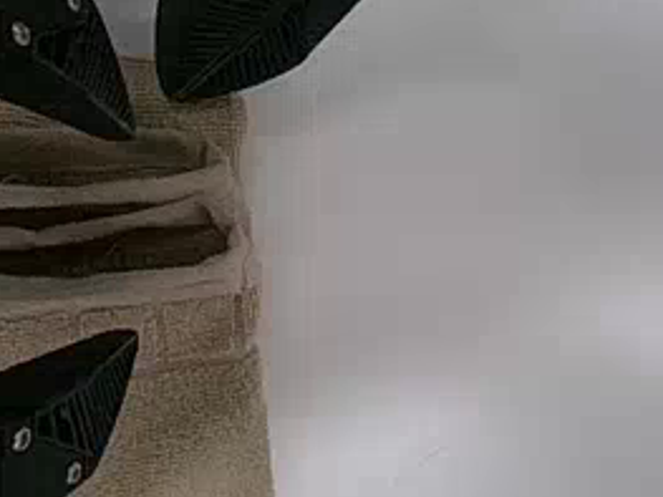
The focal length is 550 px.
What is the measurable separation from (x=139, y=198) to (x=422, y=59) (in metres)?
0.186

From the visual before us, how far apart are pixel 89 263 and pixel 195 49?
0.287 feet

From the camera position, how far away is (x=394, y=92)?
11.89 inches

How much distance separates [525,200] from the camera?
36.8 centimetres

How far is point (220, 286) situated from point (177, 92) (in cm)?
7.6

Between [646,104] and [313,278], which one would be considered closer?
[313,278]

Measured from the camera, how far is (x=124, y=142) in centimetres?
21.0

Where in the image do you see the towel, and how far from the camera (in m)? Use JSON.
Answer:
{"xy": [185, 422], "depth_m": 0.226}

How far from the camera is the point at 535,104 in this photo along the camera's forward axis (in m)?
0.360

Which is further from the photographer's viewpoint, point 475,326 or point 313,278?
point 475,326

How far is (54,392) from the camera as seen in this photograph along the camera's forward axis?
14.7 cm

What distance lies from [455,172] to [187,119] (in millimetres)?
174

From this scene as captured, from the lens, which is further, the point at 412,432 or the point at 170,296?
the point at 412,432

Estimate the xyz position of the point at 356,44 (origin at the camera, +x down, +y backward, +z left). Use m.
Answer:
(-0.108, -0.285, -0.013)

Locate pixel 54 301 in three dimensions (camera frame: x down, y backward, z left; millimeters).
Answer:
(18, -192, 97)

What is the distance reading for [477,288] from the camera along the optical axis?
35.7cm

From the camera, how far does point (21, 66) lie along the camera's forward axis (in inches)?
5.66

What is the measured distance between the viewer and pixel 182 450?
0.743 ft
